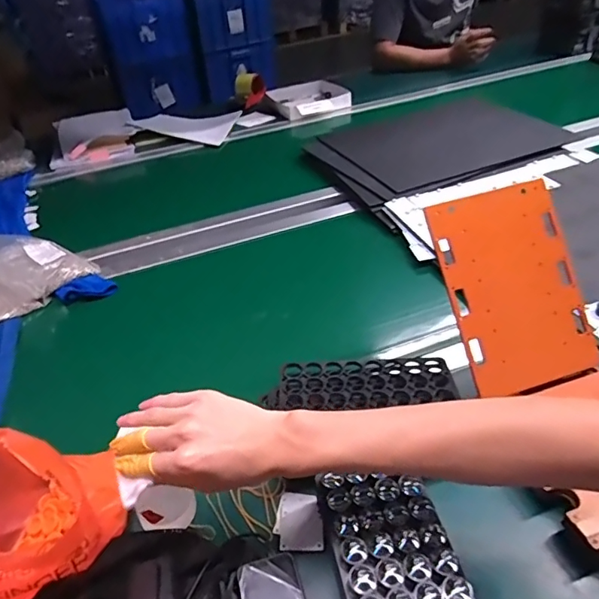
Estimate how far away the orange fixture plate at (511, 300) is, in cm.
57.7
